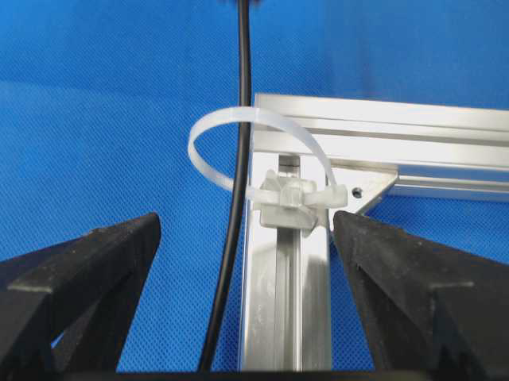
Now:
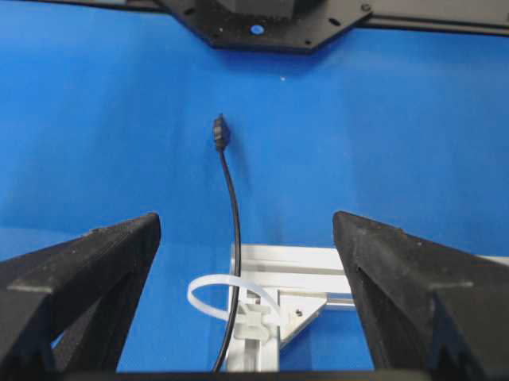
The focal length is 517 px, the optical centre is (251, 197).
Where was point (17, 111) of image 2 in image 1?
out of view
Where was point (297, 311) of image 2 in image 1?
[354, 191]
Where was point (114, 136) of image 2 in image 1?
out of view
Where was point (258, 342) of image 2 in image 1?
[296, 233]
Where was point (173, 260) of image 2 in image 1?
[169, 125]
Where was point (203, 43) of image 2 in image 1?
out of view
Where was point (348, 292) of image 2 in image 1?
[430, 165]
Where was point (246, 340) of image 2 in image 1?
[280, 228]
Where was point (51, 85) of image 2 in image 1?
out of view
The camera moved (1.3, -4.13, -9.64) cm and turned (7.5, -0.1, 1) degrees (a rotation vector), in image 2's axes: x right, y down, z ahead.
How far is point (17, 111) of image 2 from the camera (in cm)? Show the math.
Match in image 1: out of view, so can't triangulate
Depth ≈ 39.0 cm
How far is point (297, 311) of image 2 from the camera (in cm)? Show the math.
Match in image 1: (354, 191)
Lens distortion: small
Without the rotation = (354, 191) rotated by (-7.5, 0.1, -1) degrees = (356, 257)
Shift in x = 356 - 297 = 59 px
Pixels from centre = 356 - 251 = 105 px
Depth = (focal length × move right - pixels from centre × move ahead) / shift = (517 × 1.3 - 105 × (-9.64)) / 59 = (672.1 - (-1012.2)) / 59 = 1684.3 / 59 = 28.5 cm
